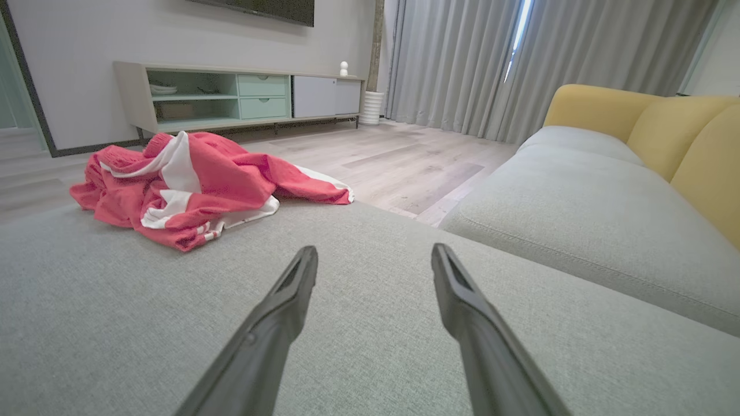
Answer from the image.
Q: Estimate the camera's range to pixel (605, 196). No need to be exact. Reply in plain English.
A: Measured from the camera, pixel (605, 196) is 651 mm away.
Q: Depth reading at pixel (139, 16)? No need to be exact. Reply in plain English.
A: As far as I can tell, pixel (139, 16) is 1588 mm from the camera.
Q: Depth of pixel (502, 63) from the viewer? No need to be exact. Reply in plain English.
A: The image puts pixel (502, 63) at a depth of 3060 mm.
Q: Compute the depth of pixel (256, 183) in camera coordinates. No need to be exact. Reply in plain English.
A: Looking through the camera, pixel (256, 183) is about 350 mm away.
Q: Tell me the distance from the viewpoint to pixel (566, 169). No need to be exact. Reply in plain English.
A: The depth of pixel (566, 169) is 851 mm.
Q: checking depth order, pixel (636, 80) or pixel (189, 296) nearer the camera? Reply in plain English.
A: Pixel (636, 80) and pixel (189, 296) differ in depth, and the closer of them is pixel (189, 296).
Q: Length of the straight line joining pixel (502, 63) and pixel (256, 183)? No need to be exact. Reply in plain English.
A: Pixel (502, 63) and pixel (256, 183) sit about 3607 mm from each other.
